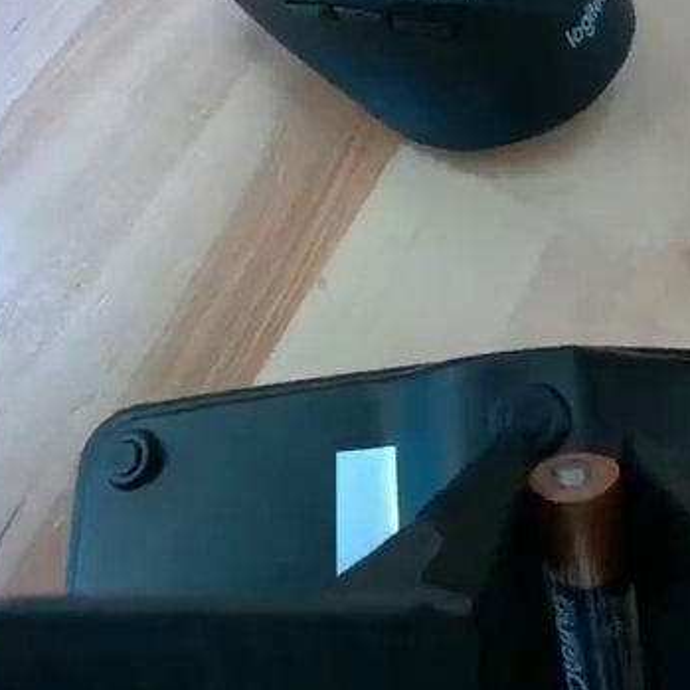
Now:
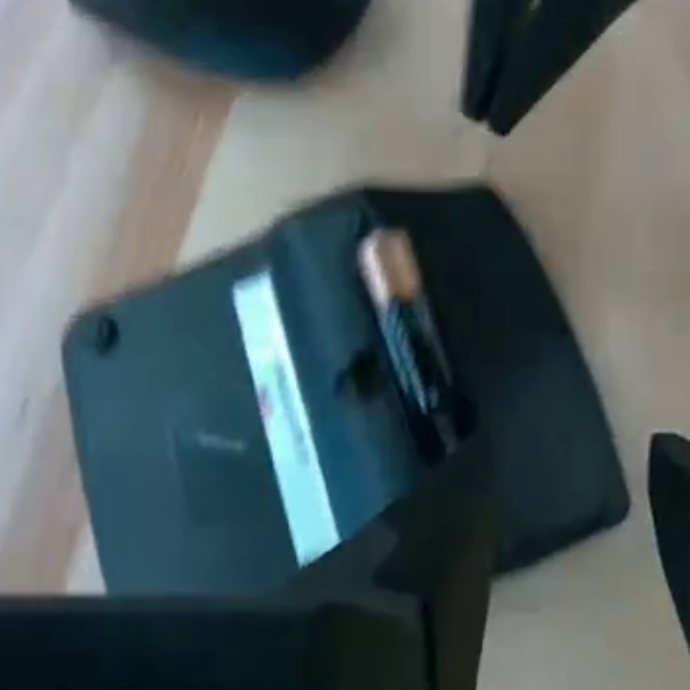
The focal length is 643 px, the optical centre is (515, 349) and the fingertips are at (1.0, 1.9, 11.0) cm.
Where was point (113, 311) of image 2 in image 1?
[160, 423]
